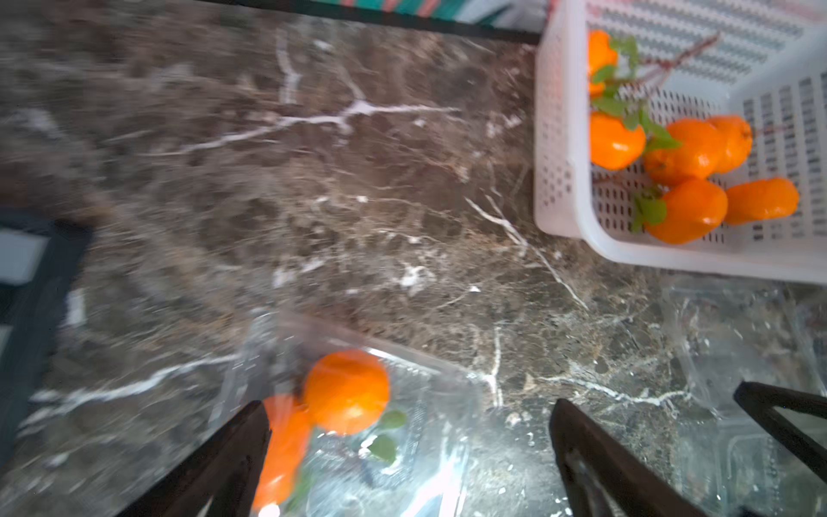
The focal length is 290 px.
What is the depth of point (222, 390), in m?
0.236
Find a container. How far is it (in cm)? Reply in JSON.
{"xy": [354, 485], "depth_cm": 24.7}
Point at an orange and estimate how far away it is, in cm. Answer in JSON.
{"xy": [349, 383], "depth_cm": 20.4}
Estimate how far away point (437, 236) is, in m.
0.284
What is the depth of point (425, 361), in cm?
26.9
